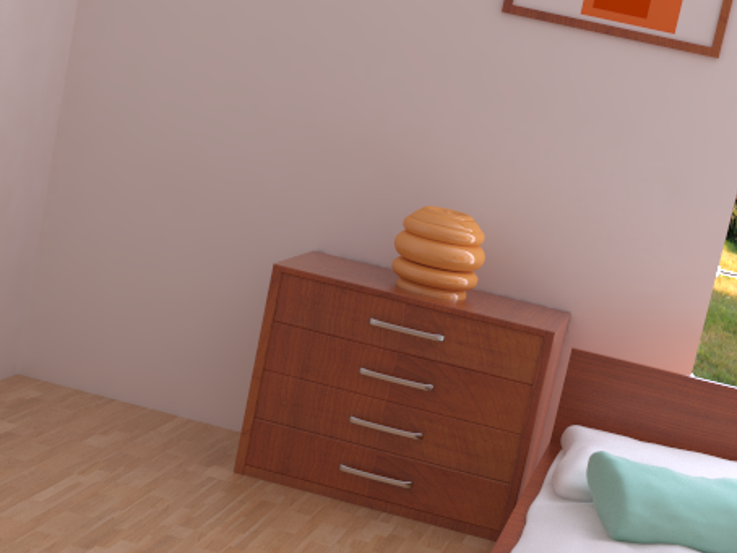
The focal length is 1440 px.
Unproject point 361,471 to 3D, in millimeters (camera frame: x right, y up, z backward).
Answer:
(-20, -549, -4049)

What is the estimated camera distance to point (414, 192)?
14.3ft

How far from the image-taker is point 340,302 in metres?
4.03

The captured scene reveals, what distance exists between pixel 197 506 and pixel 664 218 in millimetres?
1579

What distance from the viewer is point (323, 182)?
4427mm

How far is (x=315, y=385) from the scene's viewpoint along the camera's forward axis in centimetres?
407

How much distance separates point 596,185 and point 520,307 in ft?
1.40

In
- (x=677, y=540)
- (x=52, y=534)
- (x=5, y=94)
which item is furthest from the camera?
(x=5, y=94)

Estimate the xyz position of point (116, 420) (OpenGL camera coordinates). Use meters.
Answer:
(-0.77, -0.44, -4.44)

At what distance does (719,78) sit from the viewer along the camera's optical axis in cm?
411

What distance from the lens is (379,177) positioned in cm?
438

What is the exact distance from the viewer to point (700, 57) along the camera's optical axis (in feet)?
13.5

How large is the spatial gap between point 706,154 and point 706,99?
0.16m

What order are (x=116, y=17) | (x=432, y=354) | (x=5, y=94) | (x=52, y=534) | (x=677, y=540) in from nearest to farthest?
1. (x=677, y=540)
2. (x=52, y=534)
3. (x=432, y=354)
4. (x=5, y=94)
5. (x=116, y=17)

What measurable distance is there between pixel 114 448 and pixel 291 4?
1421mm

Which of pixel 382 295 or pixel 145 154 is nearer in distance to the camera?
pixel 382 295

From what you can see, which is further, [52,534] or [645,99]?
[645,99]

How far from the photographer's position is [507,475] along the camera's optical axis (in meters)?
3.97

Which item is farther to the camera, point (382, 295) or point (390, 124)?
point (390, 124)

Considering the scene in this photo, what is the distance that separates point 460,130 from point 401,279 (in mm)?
517

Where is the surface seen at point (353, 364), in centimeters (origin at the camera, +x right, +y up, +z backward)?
(-4, -25, -404)

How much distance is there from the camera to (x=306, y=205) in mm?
4448

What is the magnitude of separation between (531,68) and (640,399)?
1025mm
